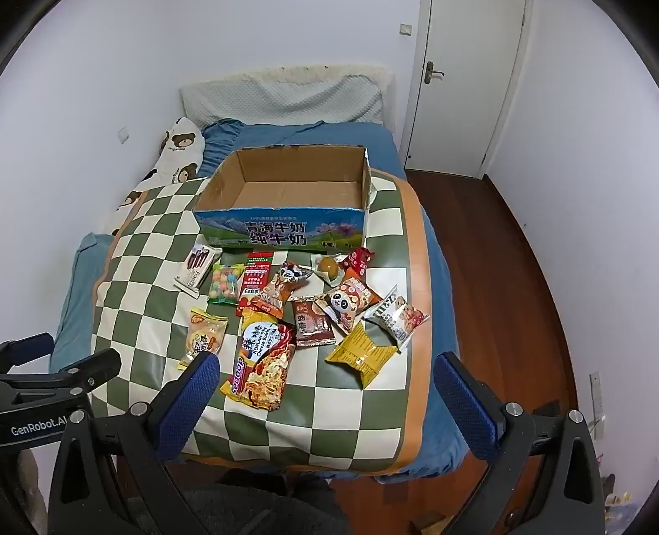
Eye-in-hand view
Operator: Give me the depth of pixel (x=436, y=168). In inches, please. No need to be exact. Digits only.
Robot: 81
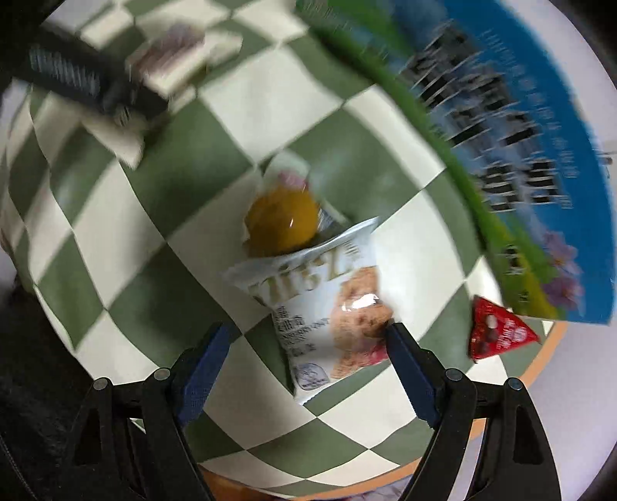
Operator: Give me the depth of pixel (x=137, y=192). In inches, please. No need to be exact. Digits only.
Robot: 5
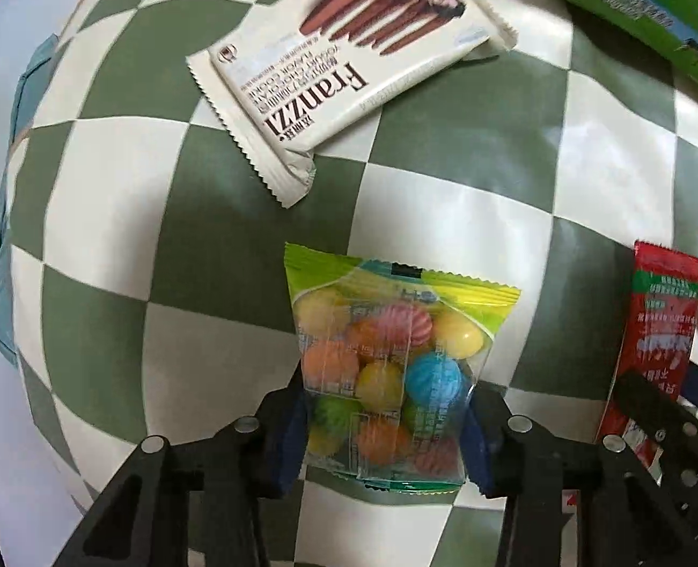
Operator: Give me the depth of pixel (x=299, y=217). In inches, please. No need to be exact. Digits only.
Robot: 5
